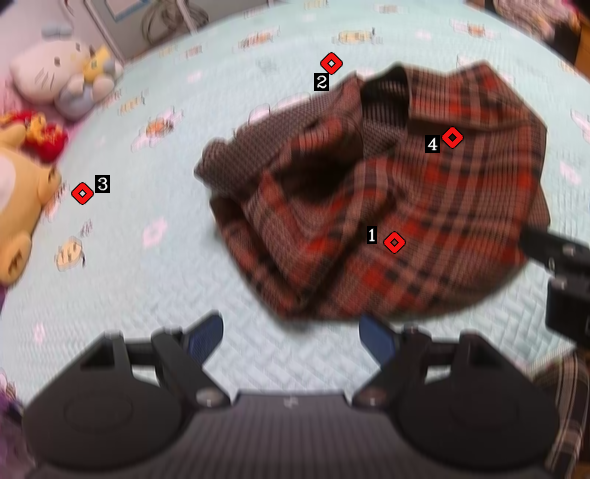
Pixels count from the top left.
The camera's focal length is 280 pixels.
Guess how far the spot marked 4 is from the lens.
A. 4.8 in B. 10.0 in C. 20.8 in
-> B
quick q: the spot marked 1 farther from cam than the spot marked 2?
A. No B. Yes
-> A
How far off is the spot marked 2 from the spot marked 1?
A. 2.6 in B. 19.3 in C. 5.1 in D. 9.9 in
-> B
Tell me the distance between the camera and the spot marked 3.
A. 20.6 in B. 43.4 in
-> A
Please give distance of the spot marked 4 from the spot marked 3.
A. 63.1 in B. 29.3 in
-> B
